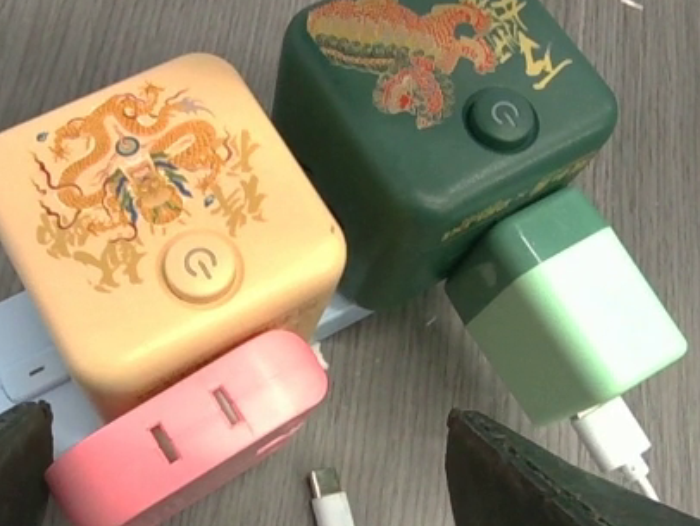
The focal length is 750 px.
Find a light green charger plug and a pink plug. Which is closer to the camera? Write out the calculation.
Light green charger plug: pixel (566, 313), depth ≈ 15.7 cm
Pink plug: pixel (195, 433), depth ≈ 12.7 cm
Depths: 12.7 < 15.7
Closer: pink plug
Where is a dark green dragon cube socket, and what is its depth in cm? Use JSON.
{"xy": [437, 97], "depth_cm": 15.0}
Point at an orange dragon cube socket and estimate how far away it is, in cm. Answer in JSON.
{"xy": [161, 226], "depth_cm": 13.5}
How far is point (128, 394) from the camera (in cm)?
13.0
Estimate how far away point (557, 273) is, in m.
0.16
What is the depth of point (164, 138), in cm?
14.1
